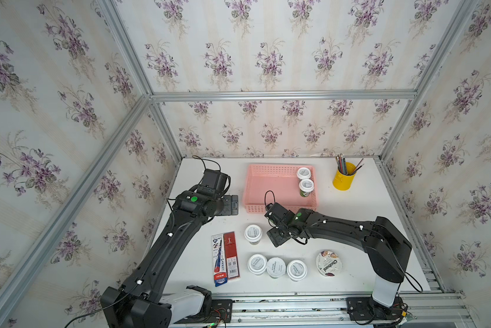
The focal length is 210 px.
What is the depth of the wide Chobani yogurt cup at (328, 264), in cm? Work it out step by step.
Edge pixels: (328, 250), (328, 277)
Actual size ≈ 9.5 cm
Apparent size = 277 - 250 = 27 px
Distance from the camera = focal length · actual size / apparent size = 210 · 9.5 / 27 = 73.9 cm
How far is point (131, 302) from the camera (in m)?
0.432
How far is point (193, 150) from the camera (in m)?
1.227
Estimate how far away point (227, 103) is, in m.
1.025
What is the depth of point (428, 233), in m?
0.945
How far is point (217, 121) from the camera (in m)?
1.094
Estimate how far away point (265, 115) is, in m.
1.076
